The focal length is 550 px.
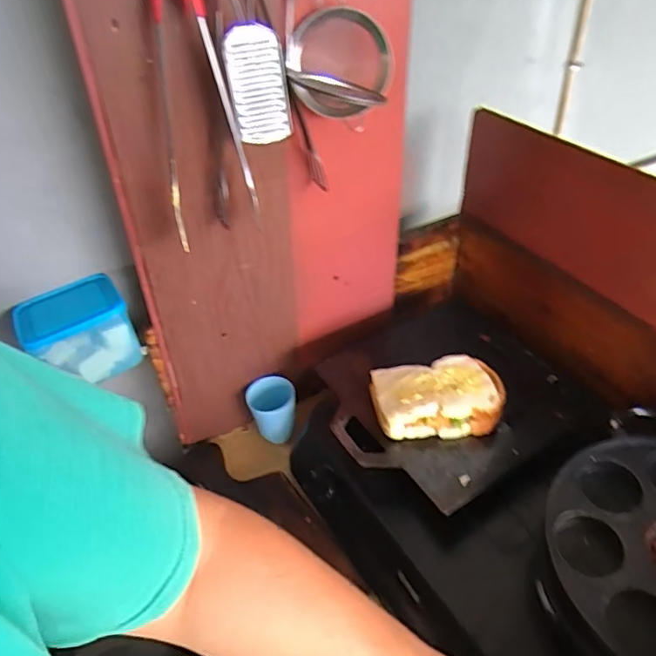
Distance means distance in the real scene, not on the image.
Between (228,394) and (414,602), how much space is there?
17.23 inches

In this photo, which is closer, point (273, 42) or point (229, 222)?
point (273, 42)

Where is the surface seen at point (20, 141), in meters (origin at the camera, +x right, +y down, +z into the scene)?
(-0.395, -0.240, 0.715)

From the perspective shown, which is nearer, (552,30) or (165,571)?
(165,571)

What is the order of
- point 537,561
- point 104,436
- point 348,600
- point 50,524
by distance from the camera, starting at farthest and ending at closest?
point 537,561
point 348,600
point 104,436
point 50,524

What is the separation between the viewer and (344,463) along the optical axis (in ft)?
2.575

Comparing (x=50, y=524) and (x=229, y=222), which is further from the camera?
(x=229, y=222)

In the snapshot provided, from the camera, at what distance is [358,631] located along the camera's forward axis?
394 mm

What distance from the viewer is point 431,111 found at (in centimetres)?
96.8

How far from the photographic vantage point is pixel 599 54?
108.3cm

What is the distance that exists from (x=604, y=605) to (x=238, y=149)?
60.8 cm

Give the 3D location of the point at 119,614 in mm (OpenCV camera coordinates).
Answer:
(-125, 172, 341)

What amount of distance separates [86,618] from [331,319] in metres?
0.639

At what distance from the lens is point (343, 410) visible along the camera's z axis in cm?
77.9

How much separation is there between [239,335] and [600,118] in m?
0.926

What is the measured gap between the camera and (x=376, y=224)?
2.847ft

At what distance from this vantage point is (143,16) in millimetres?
537

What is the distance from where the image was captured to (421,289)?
1038 millimetres

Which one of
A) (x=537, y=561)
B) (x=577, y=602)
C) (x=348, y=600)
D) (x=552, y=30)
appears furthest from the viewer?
(x=552, y=30)

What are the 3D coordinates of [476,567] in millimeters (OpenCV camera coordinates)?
(180, 291, 678)

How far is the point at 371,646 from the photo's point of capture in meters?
0.391

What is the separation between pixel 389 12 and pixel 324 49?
0.746 feet

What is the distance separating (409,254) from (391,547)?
19.06 inches
